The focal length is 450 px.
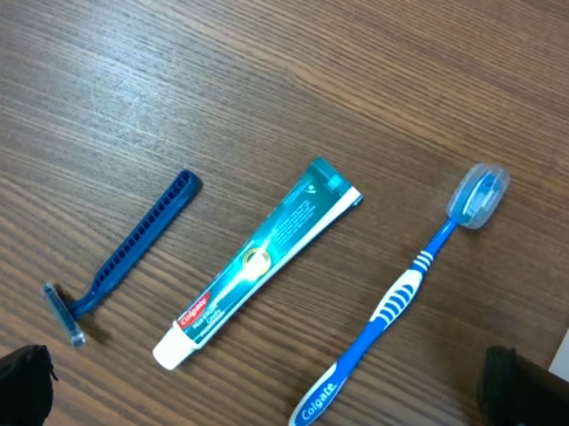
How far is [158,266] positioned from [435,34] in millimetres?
211

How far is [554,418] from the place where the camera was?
0.07 meters

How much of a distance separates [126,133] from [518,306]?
25.1cm

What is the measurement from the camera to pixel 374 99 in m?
0.26

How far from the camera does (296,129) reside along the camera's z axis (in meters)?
0.26

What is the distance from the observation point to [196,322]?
0.24 m

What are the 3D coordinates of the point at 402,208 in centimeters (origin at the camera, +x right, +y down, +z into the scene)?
(6.8, -0.2, 26.1)

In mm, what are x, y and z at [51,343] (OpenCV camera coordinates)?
(-139, 78, 259)

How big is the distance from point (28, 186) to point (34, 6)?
0.11 metres

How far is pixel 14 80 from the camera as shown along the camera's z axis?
0.839 ft

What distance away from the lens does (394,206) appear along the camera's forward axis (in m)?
0.26

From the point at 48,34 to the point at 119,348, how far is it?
0.19 metres

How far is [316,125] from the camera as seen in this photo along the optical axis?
0.852 feet

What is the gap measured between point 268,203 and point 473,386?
0.16 metres

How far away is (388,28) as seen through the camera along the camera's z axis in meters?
0.26

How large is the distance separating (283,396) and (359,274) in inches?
3.34

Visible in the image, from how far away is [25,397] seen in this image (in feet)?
0.28

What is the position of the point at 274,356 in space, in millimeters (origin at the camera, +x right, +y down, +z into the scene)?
(-6, 84, 262)
